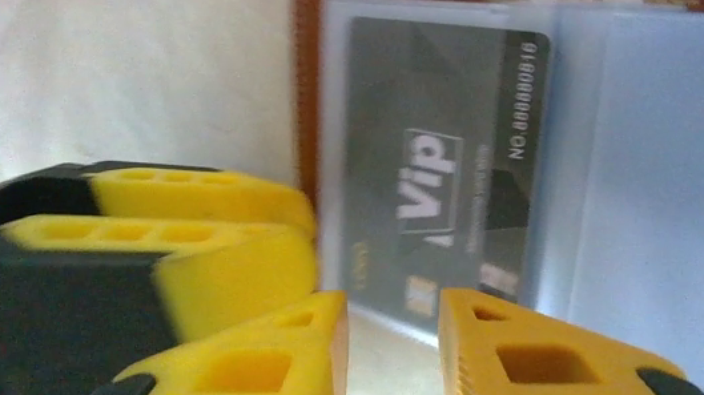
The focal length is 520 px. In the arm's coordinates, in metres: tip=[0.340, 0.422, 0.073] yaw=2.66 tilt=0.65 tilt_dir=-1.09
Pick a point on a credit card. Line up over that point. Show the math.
Credit card: pixel (430, 160)
Spot straight below the gripper: (490, 241)
Offset right in the image ≈ -0.017 m
Offset up in the image ≈ 0.019 m
Image right, in the arm's axes = (cos(yaw), sin(yaw)) = (cos(2.66), sin(2.66)) = (-0.886, 0.463)
Image up, in the arm's axes = (-sin(yaw), cos(yaw)) = (-0.463, -0.886)
Move = offset right × image right + offset up × image up = -0.017 × (-0.886, 0.463) + 0.019 × (-0.463, -0.886) = (0.006, -0.025) m
New position = tip + move = (0.340, 0.422) + (0.006, -0.025) = (0.346, 0.397) m
Length of the move = √(0.006² + (-0.025)²) = 0.026 m
Lined up to begin with (within 0.02 m)? 0.026 ≥ 0.02, so no
